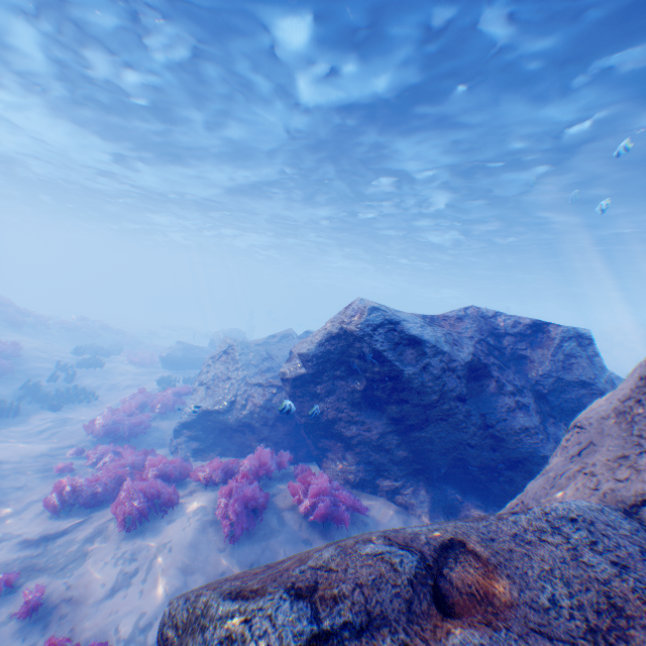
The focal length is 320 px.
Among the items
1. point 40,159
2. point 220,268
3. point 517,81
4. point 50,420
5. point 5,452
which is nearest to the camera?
point 5,452

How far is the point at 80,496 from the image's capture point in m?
7.15

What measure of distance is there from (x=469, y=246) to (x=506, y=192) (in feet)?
36.6

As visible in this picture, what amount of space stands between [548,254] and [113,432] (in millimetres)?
31073

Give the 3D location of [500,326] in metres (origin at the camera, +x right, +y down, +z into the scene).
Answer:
(3.80, 0.08, 6.92)

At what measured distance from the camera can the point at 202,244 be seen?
4803cm

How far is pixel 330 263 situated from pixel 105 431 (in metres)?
39.2

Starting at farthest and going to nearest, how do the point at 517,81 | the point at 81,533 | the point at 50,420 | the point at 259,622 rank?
the point at 50,420 → the point at 517,81 → the point at 81,533 → the point at 259,622

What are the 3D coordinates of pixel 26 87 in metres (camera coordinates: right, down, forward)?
(-12.89, -10.26, 14.05)

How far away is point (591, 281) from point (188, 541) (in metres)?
40.9

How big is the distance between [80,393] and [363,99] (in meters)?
17.6

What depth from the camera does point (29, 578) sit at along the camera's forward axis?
5.09 meters

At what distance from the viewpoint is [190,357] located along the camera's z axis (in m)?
22.4

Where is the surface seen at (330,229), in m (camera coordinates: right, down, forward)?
(0.68, -8.36, 28.94)

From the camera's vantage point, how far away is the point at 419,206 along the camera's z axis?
2041 cm

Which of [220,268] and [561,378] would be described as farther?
[220,268]

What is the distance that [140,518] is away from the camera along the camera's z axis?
600cm

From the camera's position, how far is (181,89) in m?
12.5

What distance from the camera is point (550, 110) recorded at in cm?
1061

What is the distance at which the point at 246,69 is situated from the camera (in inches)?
429

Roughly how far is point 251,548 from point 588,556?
4866mm

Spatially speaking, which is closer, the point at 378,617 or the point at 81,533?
the point at 378,617

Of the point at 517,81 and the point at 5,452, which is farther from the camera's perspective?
the point at 517,81
